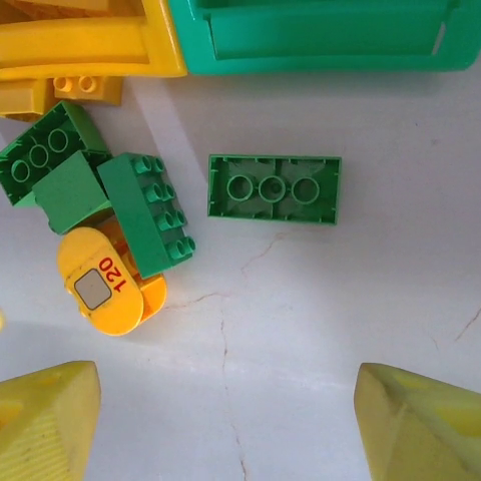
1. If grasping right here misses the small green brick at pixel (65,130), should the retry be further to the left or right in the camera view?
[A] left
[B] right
A
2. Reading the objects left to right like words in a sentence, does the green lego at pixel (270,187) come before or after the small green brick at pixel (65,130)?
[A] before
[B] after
B
